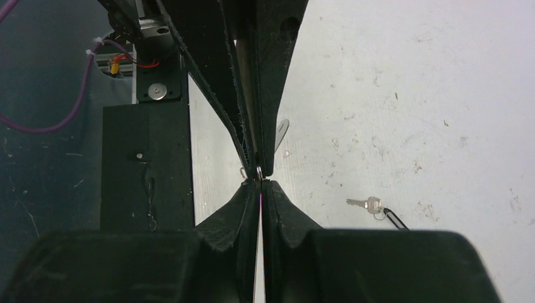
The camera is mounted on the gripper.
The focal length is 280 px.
The small silver key seen at 370,204 sits 31.6 cm from the gripper's fingertips.
